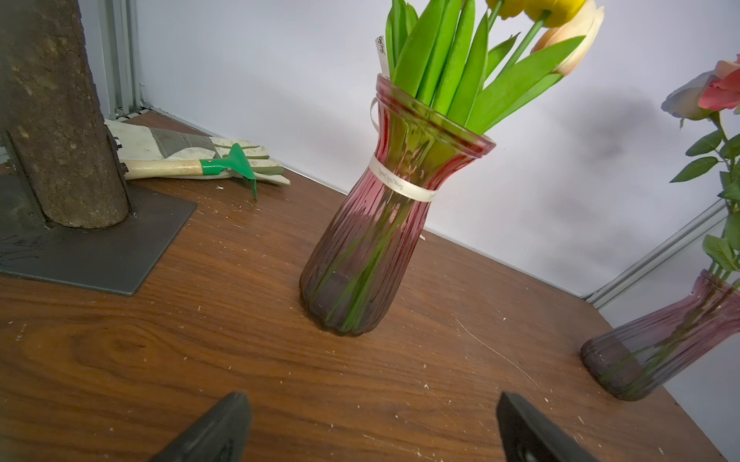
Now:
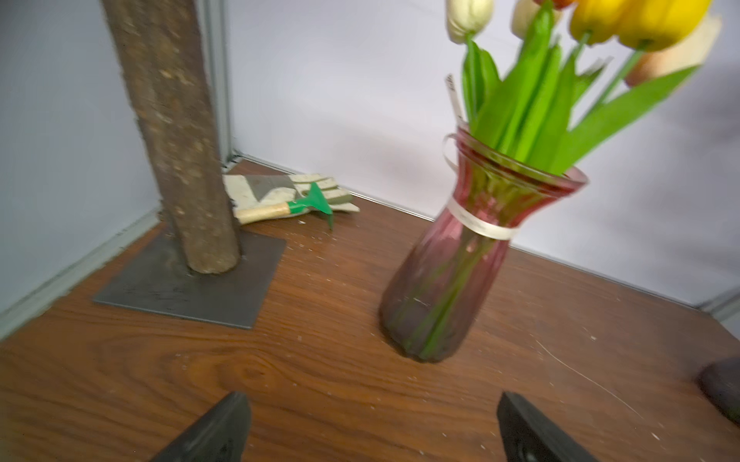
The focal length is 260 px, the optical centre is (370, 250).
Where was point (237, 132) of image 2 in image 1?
[145, 79]
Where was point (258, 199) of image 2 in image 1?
[165, 155]
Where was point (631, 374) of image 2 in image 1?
[531, 349]
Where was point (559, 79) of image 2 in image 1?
[474, 38]
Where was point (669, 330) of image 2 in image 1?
[562, 314]
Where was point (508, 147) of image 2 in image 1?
[428, 102]
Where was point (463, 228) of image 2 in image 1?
[383, 188]
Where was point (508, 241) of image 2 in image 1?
[426, 205]
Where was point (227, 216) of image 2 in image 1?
[105, 156]
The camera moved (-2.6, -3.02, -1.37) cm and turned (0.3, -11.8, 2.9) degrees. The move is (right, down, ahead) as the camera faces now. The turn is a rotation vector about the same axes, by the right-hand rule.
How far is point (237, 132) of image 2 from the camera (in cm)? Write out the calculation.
Same point in image 1: (145, 79)
Lens distortion: small, but non-square pixels can throw off triangulation
Estimated depth ≈ 54.0 cm
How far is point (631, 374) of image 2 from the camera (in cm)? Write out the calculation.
Same point in image 1: (531, 349)
Lens distortion: small, but non-square pixels can throw off triangulation
Estimated depth ≈ 38.5 cm
